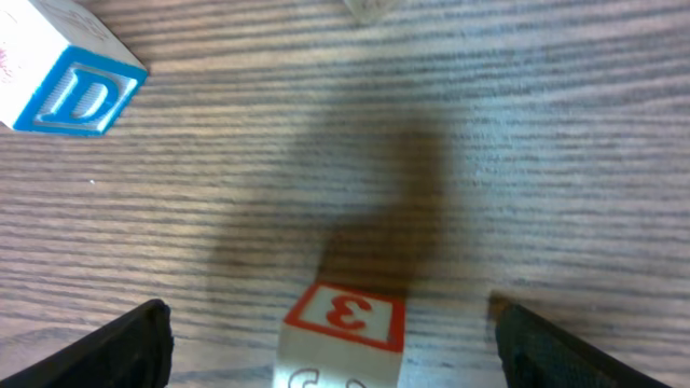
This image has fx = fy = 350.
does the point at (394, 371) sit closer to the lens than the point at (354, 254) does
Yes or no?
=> yes
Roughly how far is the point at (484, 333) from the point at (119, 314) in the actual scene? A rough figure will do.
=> 5 in
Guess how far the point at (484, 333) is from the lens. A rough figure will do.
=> 4 in
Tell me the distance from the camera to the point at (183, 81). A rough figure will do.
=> 5 in
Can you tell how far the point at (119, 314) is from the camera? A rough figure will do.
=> 5 in
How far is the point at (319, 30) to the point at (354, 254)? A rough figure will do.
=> 3 in
